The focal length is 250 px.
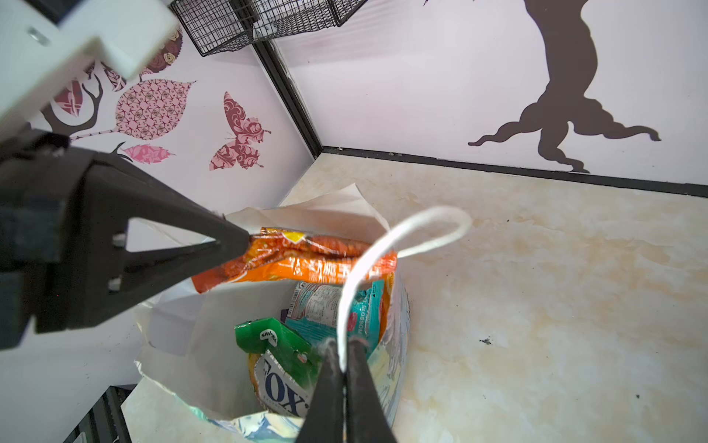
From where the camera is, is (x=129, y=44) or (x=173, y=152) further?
(x=173, y=152)

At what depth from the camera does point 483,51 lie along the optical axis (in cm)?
40.3

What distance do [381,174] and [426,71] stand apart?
0.22 metres

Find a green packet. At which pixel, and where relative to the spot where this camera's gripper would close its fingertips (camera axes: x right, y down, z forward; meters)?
(274, 337), offset (-0.060, 0.054, 0.123)

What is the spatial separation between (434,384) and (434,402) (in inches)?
0.72

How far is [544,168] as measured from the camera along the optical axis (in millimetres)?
466

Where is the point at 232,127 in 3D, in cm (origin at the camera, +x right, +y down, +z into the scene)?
(-27.4, -19.1, 61.3)

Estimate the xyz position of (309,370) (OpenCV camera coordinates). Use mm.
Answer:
(-28, 120, 198)

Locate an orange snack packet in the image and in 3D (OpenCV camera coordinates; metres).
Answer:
(302,257), at (-0.027, 0.029, 0.162)

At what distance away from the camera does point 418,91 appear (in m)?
0.51

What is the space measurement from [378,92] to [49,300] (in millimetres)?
575

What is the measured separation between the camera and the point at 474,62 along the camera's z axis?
421 mm

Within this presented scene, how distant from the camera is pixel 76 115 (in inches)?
16.33

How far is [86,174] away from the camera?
0.337 ft

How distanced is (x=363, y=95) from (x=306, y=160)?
0.981 ft

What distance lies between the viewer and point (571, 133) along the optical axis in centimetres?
41.3

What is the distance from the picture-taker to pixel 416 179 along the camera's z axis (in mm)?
551

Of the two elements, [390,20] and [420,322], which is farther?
[390,20]

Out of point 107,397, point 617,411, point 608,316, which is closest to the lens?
point 617,411
